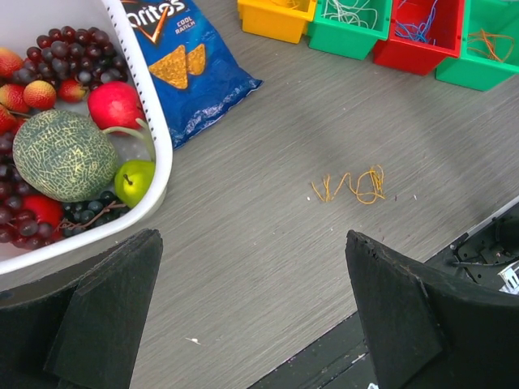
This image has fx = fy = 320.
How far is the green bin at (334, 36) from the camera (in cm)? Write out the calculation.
Physical size ~ 12.6 cm
Opposite edges: (308, 29), (388, 29)
Size in pixels = 388 - 308 = 80 px
Distance from the camera = focal length * physical size / size in pixels = 320 * 12.6 / 80 = 50.4 cm
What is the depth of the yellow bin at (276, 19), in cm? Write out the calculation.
Physical size ~ 11.3 cm
Opposite edges: (242, 21), (310, 21)
Size in pixels = 310 - 242 = 68 px
Distance from the camera = focal length * physical size / size in pixels = 320 * 11.3 / 68 = 53.2 cm
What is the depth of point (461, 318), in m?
0.065
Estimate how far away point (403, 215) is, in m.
0.533
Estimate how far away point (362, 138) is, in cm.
54.7
